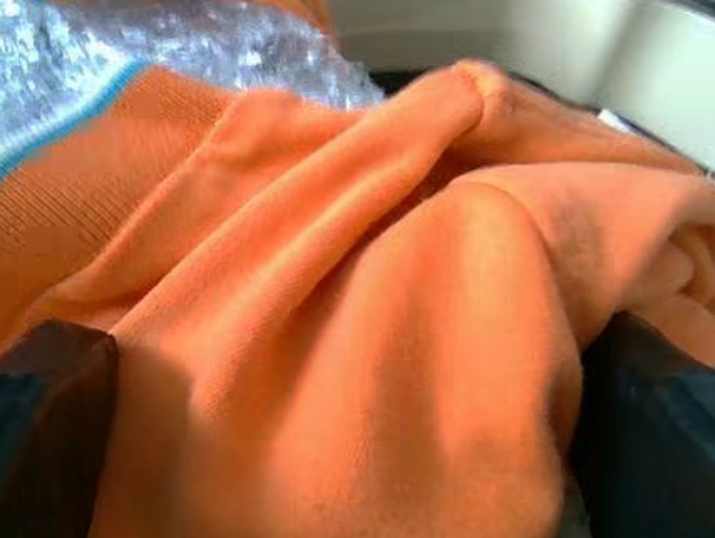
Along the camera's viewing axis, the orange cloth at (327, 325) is 3 inches out.
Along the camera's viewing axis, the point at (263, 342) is 3 inches out.
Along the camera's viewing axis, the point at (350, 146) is 4 inches out.
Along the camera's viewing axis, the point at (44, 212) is 4 inches out.
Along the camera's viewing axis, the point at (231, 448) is 3 inches out.
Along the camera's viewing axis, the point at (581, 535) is 3 inches out.
